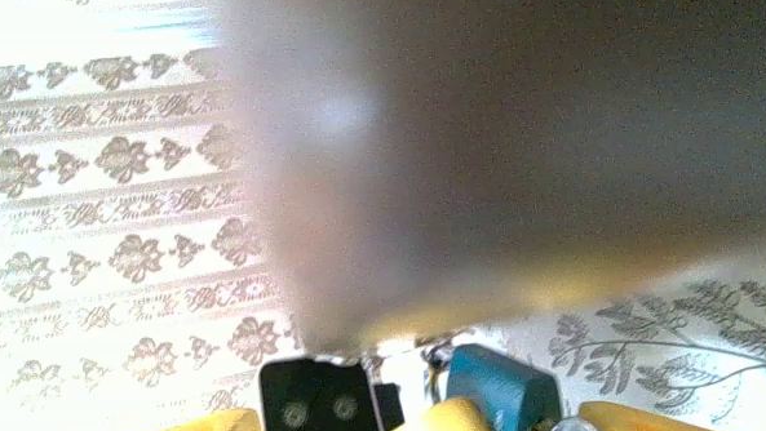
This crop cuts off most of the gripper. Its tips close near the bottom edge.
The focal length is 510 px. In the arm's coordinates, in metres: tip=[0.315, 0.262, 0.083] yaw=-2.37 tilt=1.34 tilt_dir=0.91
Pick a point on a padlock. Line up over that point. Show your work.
Padlock: at (503, 422)
Where the gripper would land: (460, 417)
Gap right in the picture: about 0.004 m
Gap up in the picture: about 0.001 m
Picture right, in the arm's axes = (cos(yaw), sin(yaw)) = (cos(-2.37), sin(-2.37)) = (-0.717, -0.697)
Picture up, in the arm's axes = (-sin(yaw), cos(yaw)) = (0.697, -0.717)
Move = gap right * picture right + gap up * picture up = 0.004 * (-0.717, -0.697) + 0.001 * (0.697, -0.717) = (-0.002, -0.004) m
Target = tip + move = (0.315, 0.262) + (-0.002, -0.004) = (0.313, 0.258) m
Distance to move = sqrt((-0.002)^2 + (-0.004)^2) = 0.004 m
Lined up to begin with (within 0.02 m)? 0.004 < 0.02, so yes
